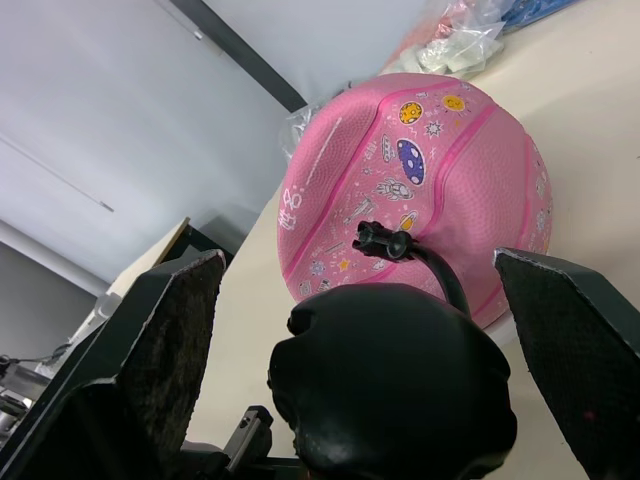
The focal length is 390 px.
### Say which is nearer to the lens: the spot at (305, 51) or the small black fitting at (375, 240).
It's the small black fitting at (375, 240).

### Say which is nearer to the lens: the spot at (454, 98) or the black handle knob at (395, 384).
It's the black handle knob at (395, 384).

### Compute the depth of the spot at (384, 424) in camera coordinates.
About 6.1 cm from the camera.

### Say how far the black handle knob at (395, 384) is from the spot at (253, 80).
Around 111.1 cm.

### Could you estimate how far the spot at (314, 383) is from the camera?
That's 6.6 cm.

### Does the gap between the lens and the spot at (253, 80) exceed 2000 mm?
no

